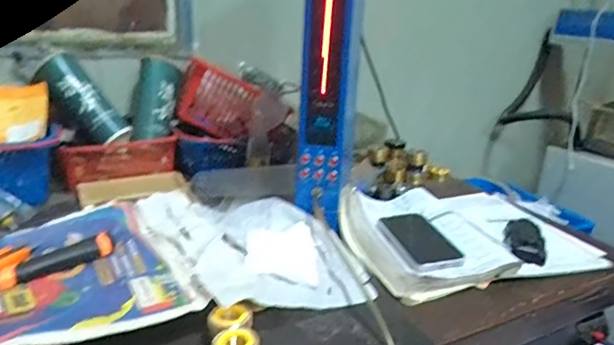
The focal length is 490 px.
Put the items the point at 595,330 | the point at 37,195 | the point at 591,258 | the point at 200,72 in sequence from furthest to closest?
the point at 595,330 → the point at 200,72 → the point at 37,195 → the point at 591,258

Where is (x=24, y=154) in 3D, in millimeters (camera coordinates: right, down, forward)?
(-423, -27, 736)

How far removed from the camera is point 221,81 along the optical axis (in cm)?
87.0

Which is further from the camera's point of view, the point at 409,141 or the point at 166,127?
the point at 409,141

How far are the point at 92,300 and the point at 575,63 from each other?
1.203 m

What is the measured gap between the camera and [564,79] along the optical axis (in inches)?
52.80

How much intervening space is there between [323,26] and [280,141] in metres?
0.381

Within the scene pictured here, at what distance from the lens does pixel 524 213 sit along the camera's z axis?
0.820 meters

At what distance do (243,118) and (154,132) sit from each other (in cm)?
16.1

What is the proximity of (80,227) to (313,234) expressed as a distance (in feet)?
1.000

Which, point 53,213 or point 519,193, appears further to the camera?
point 519,193

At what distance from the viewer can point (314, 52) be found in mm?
634

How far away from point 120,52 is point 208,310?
0.573 metres

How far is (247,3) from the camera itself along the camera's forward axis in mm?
1157

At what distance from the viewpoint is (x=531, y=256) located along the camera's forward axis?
65.3cm

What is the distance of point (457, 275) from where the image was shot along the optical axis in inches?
23.95

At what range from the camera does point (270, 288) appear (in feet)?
1.681

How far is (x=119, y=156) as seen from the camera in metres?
0.869

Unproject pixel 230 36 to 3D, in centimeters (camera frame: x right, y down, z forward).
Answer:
(-19.3, -34.3, 123.9)

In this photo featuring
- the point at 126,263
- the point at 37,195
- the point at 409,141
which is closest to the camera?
the point at 126,263

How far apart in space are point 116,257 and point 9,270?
111 mm

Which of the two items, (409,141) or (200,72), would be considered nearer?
(200,72)

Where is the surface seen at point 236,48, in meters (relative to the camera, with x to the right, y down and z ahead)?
(-0.178, -0.315, 1.243)
